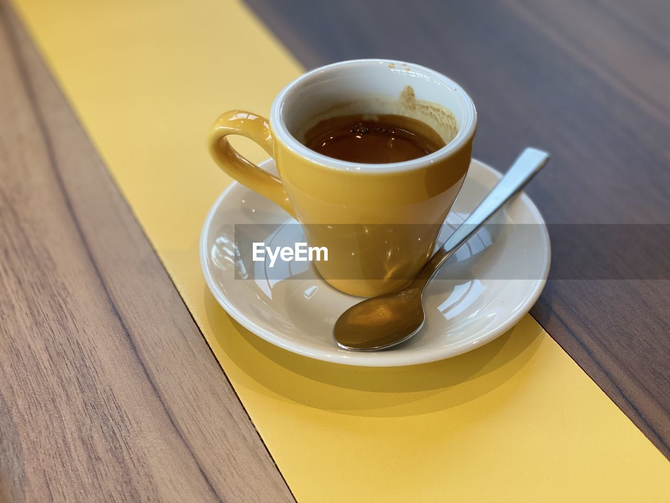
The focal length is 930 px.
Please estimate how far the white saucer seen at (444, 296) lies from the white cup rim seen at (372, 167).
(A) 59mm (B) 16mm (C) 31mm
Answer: (A) 59mm
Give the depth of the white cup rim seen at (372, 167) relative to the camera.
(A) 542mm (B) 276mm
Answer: (B) 276mm
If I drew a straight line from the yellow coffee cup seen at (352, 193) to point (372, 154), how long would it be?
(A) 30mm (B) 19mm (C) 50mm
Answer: (C) 50mm
